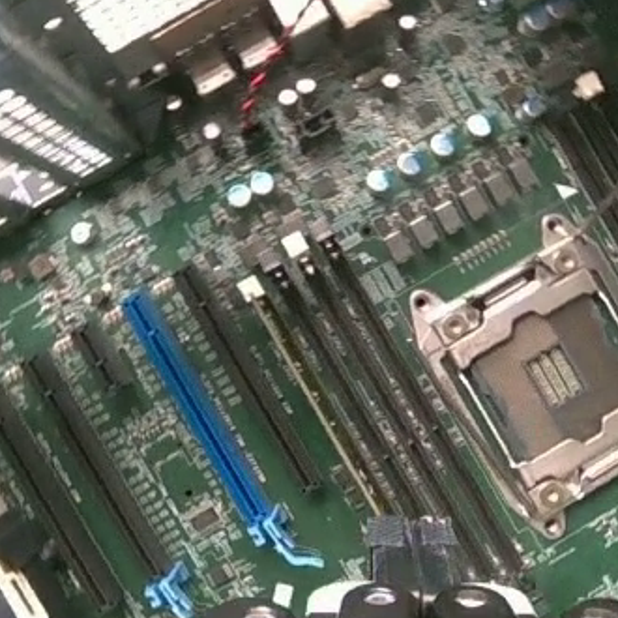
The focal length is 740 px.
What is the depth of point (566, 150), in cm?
26.8
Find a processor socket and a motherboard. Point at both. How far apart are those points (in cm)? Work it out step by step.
Processor socket: at (547, 360), depth: about 26.7 cm
Motherboard: at (439, 270), depth: about 26.8 cm
Gap across the image: about 5.1 cm
Depth gap = 26.8 - 26.7 = 0.1 cm
Straight-line distance = sqrt(gap across the image^2 + depth gap^2) = sqrt(5.1^2 + 0.1^2) = 5.1 cm
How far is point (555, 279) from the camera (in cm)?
26.6
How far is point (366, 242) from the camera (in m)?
0.267
